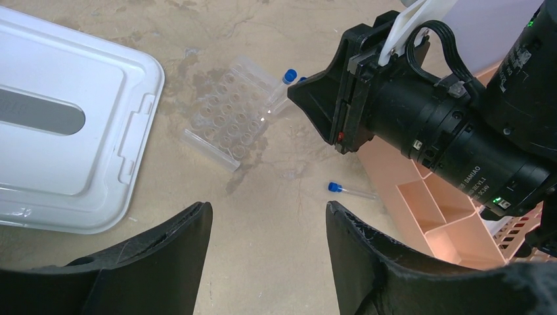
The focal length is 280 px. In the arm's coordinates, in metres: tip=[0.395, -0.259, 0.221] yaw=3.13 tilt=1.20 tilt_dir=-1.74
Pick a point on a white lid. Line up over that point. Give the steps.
White lid: at (74, 75)
Spot straight below the gripper: (209, 234)
Offset right in the picture ≈ -0.161 m
Offset up in the picture ≈ 0.158 m
Picture right, in the arm's axes = (cos(yaw), sin(yaw)) = (cos(3.13), sin(3.13)) = (-1.000, 0.012)
Picture up, in the arm's axes = (-sin(yaw), cos(yaw)) = (-0.012, -1.000)
Move = offset right * picture right + offset up * picture up = -0.161 * (-1.000, 0.012) + 0.158 * (-0.012, -1.000) = (0.159, -0.160) m
Goal = tip + move = (0.395, -0.259) + (0.159, -0.160) = (0.554, -0.419) m
Length of the move = sqrt(0.159^2 + (-0.160)^2) = 0.226 m
Lined up before the move (within 0.02 m)? 0.226 >= 0.02, so no
